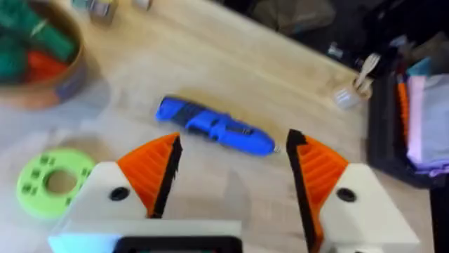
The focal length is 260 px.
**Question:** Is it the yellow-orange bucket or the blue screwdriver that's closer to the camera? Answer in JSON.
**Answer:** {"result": "yellow-orange bucket"}

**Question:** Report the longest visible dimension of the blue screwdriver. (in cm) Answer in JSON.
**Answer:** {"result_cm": 20}

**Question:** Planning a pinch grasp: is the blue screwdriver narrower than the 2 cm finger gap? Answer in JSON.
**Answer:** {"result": false}

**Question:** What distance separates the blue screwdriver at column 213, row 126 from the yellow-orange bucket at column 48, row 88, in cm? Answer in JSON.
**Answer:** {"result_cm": 22}

